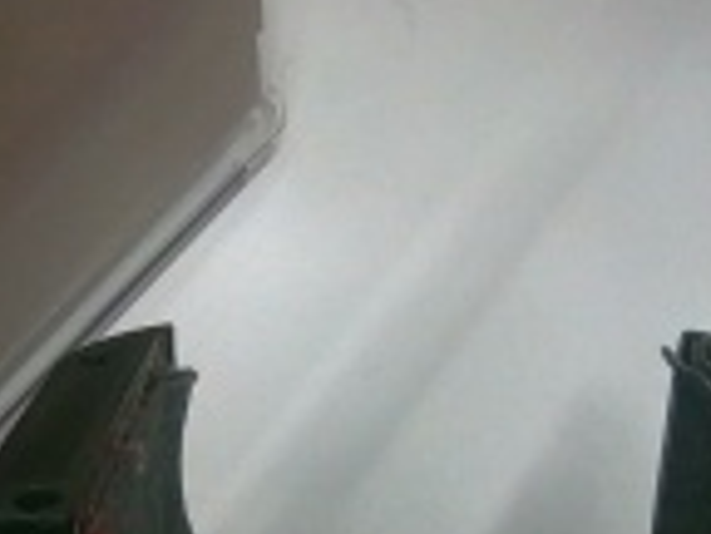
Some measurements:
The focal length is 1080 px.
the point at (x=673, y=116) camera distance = 16.2 cm
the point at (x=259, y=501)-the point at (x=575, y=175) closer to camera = the point at (x=259, y=501)
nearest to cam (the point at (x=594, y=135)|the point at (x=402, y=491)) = the point at (x=402, y=491)
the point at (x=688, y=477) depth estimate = 8.9 cm
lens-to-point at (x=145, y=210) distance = 13.4 cm
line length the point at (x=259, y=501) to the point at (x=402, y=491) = 1.6 cm
